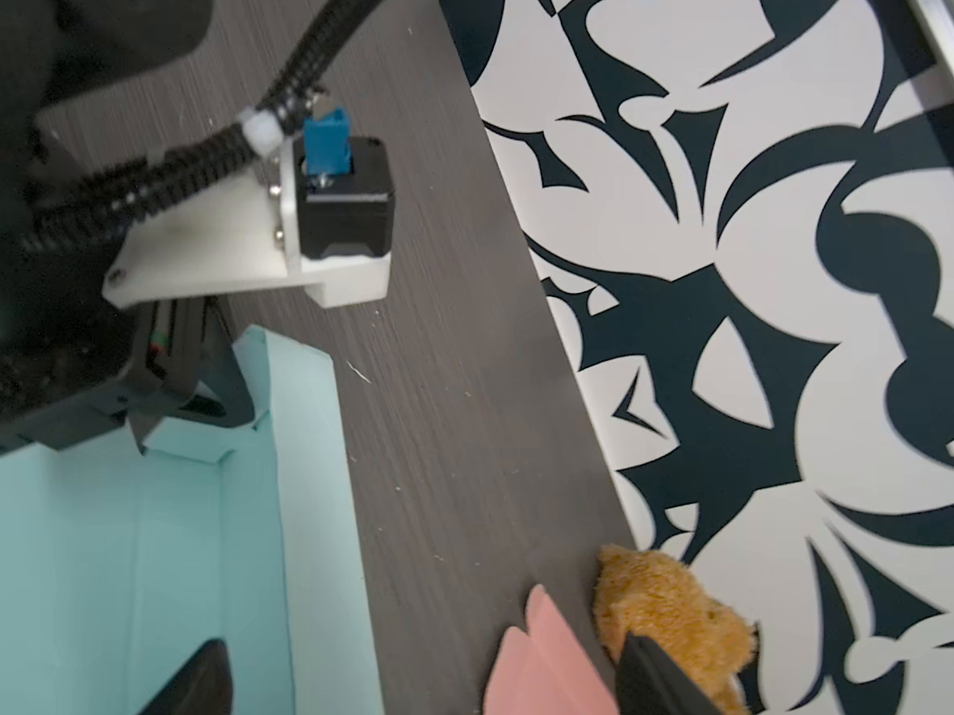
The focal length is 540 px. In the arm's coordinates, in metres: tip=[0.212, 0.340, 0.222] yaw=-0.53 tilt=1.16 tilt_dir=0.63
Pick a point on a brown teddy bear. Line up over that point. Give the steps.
Brown teddy bear: pixel (650, 600)
Where the gripper would land: (87, 686)
Offset right in the image ≈ 0.388 m
Offset up in the image ≈ 0.056 m
Image right, in the arm's axes = (cos(yaw), sin(yaw)) = (cos(-0.53), sin(-0.53)) = (0.863, -0.506)
Image up, in the arm's axes = (-sin(yaw), cos(yaw)) = (0.506, 0.863)
Move = offset right × image right + offset up × image up = 0.388 × (0.863, -0.506) + 0.056 × (0.506, 0.863) = (0.363, -0.148) m
New position = tip + move = (0.212, 0.340) + (0.363, -0.148) = (0.575, 0.192) m
Length of the move = √(0.363² + (-0.148)²) = 0.392 m
Already lined up (within 0.02 m)? 0.392 ≥ 0.02, so no
